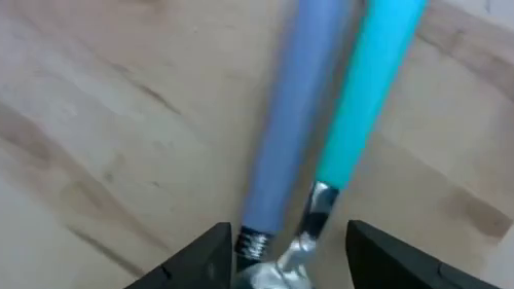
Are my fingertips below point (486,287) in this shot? No.
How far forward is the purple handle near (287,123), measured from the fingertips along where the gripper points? 1.6 centimetres.
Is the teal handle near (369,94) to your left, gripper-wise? No.
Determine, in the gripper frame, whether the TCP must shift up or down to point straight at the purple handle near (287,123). Up.
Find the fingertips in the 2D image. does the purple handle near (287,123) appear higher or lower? Higher.
